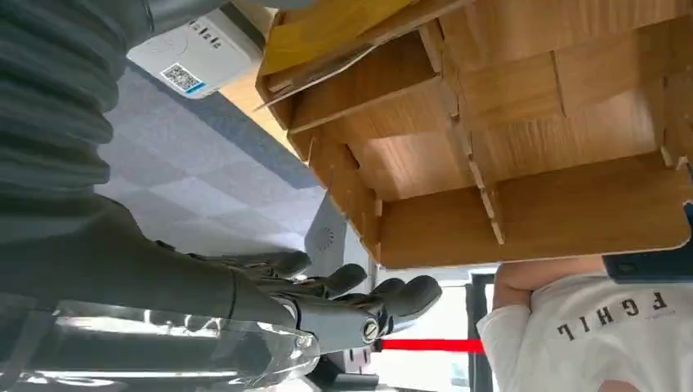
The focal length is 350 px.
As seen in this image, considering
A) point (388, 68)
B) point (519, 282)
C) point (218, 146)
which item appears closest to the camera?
point (388, 68)

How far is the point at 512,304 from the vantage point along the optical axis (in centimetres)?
84.0

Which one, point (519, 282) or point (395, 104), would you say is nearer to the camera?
point (395, 104)

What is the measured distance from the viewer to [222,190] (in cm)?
226.1

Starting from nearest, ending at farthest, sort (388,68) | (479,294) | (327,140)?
(388,68), (327,140), (479,294)

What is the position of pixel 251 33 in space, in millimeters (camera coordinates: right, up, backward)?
(-64, 110, -234)

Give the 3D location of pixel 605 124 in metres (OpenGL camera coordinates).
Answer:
(0.154, 0.044, -0.210)

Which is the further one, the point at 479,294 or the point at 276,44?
the point at 479,294

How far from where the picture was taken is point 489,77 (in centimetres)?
19.7

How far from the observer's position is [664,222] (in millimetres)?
196

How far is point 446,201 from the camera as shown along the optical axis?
0.275 m

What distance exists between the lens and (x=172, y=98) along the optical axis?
1.508 m

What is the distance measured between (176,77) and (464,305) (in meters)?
3.424

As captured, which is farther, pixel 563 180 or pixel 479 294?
pixel 479 294

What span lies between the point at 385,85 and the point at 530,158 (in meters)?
0.120

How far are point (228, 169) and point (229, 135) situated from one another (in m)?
0.344

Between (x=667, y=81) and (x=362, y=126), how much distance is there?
6.74 inches

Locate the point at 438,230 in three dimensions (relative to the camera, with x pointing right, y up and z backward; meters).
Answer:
(0.069, -0.024, -0.269)

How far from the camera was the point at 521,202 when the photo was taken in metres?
0.244

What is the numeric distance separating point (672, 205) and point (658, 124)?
1.86 inches

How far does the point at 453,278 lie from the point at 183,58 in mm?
3289

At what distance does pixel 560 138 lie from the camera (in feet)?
0.730

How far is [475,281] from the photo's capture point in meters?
3.225
